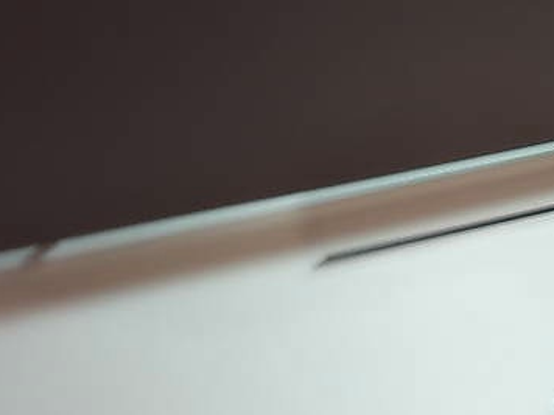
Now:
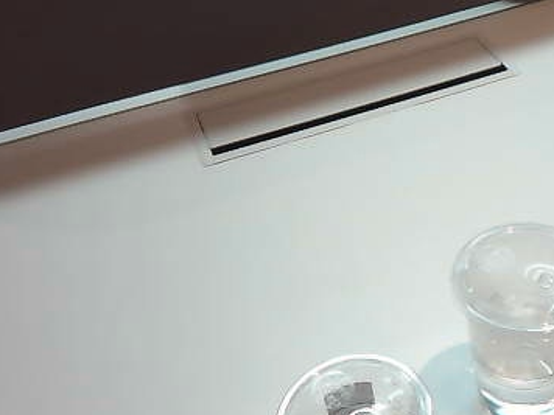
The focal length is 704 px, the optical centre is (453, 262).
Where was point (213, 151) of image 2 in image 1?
[326, 260]
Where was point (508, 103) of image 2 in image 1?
out of view
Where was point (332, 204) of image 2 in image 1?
[430, 320]
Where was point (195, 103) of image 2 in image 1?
[313, 211]
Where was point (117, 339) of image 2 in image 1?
out of view
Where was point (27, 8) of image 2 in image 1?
[180, 122]
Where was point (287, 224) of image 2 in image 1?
[386, 336]
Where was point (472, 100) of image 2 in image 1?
out of view
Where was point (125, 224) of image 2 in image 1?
[238, 322]
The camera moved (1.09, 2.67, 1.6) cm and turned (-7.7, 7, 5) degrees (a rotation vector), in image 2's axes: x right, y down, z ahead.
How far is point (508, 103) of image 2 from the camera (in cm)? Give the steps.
Same point in image 1: out of view, so can't triangulate
Depth ≈ 85.9 cm
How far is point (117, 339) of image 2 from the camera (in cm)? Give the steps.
Same point in image 1: out of view, so can't triangulate
Depth ≈ 62.3 cm
